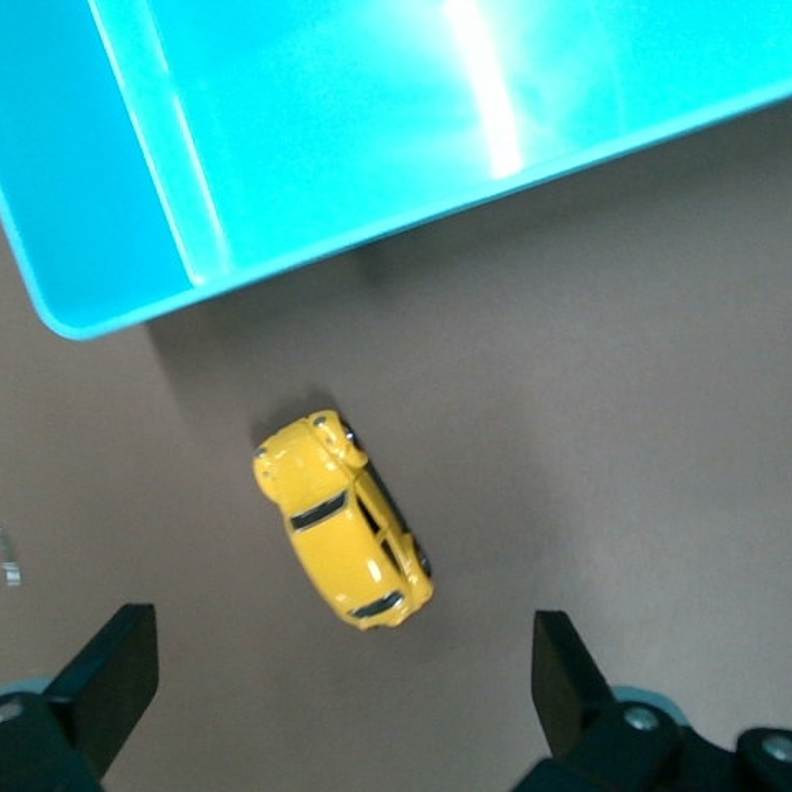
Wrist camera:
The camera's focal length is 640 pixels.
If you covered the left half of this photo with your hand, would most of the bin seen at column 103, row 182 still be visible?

No

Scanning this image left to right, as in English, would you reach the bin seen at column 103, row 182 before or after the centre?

Before

